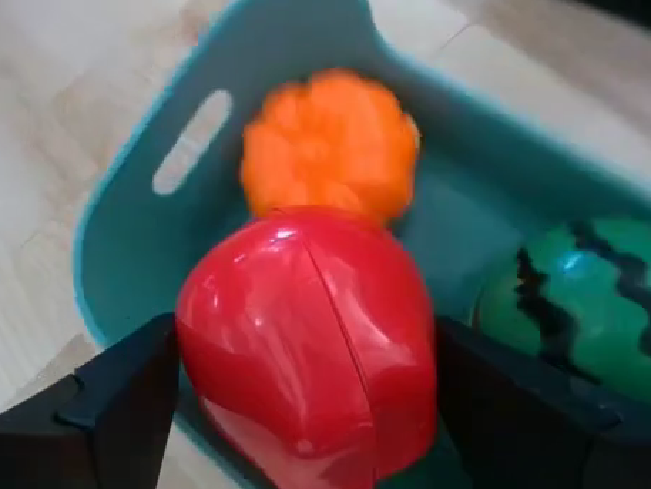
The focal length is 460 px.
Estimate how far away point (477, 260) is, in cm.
15.2
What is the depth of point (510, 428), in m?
0.076
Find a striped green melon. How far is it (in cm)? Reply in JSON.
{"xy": [601, 314], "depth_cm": 9.3}
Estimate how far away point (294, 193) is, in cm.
13.1
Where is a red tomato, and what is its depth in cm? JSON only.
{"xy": [308, 355], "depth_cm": 8.4}
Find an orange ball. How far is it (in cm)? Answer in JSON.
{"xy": [331, 143], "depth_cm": 13.3}
